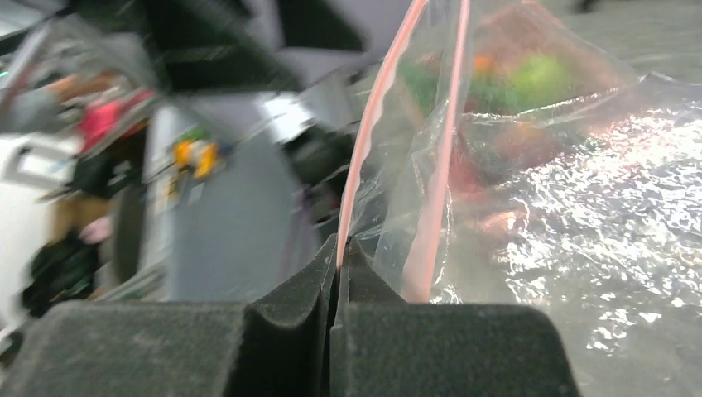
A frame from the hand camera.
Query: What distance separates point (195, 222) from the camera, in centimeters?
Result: The depth is 77.8 centimeters.
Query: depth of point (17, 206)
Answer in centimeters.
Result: 147.9 centimeters.
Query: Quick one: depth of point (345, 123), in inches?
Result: Estimated at 27.0 inches.
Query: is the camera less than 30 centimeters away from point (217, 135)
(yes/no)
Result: no
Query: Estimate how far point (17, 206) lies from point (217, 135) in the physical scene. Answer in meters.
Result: Estimated: 1.281 meters.
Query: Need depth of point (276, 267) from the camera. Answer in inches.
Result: About 24.0 inches from the camera.
